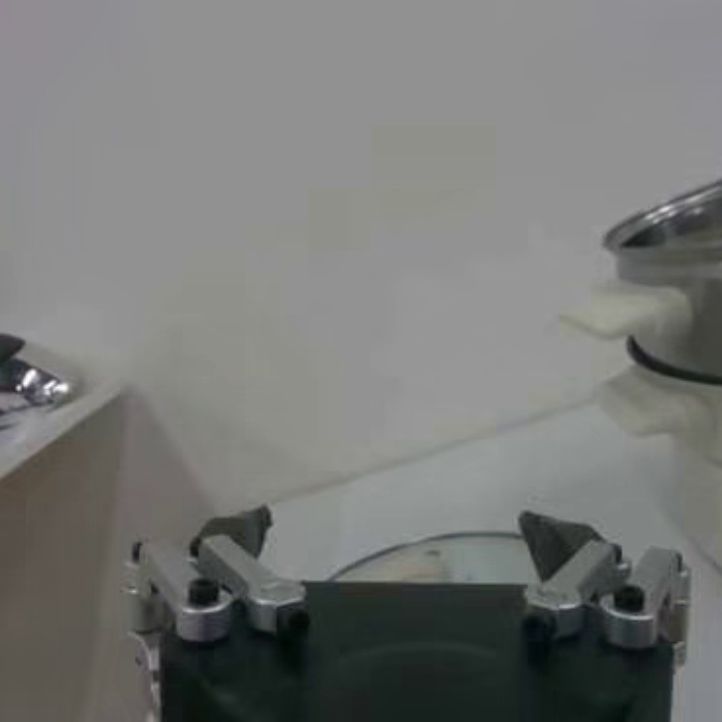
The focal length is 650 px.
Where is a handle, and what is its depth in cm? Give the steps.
Location: (630, 309)
Endpoints: (575, 309), (691, 309)
Span in pixels = 691 - 575 = 116 px
Real span ≈ 6.3 cm
Depth = focal length · real span / span in pixels = 650 · 6.3 / 116 = 35.3 cm
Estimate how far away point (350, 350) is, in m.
0.74
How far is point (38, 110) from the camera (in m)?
0.68
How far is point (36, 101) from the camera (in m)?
0.68
